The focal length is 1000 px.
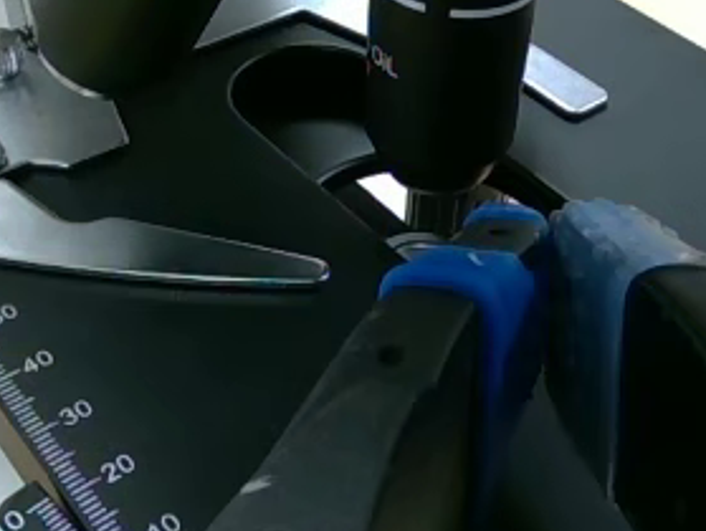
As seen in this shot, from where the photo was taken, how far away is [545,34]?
185 millimetres

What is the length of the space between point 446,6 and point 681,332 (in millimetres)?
51

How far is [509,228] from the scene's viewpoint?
0.12 m

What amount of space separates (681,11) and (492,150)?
1.520ft

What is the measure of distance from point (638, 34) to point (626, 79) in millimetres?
17

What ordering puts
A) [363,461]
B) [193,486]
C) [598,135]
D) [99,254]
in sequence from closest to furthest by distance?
[363,461], [193,486], [99,254], [598,135]

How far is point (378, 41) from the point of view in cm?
13.1

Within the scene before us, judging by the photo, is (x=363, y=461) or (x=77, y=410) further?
(x=77, y=410)

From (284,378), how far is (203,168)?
4.4cm

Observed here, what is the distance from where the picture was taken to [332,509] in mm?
74

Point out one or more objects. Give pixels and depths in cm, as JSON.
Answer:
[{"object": "metal slide clip", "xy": [24, 231], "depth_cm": 14.4}, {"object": "objective lens", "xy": [454, 102], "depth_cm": 13.2}]

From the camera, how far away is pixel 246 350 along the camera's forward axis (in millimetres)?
129

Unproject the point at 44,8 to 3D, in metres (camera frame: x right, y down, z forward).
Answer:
(-0.040, -0.034, 0.136)

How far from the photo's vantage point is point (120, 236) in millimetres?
143

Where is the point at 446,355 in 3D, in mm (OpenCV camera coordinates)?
(9, 8, 93)

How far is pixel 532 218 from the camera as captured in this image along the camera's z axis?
4.99 inches

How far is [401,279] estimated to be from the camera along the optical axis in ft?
0.35

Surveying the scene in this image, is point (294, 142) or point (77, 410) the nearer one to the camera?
point (77, 410)
